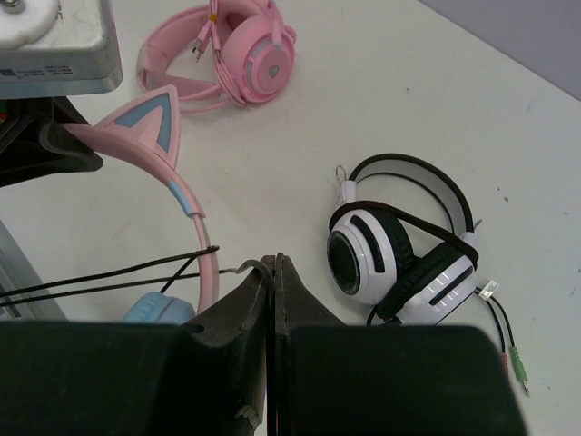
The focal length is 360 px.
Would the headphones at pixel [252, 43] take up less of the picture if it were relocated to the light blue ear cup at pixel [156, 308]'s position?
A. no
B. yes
A
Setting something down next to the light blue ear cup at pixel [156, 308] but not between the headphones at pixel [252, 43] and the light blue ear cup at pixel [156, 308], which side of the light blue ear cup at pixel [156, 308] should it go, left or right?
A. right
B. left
B
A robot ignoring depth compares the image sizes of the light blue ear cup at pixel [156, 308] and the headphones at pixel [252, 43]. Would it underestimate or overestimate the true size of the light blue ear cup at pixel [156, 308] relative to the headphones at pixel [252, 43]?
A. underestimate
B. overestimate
B
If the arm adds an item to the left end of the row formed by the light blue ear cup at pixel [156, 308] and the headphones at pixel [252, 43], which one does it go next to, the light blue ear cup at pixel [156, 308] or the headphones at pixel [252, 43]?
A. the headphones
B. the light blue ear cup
B
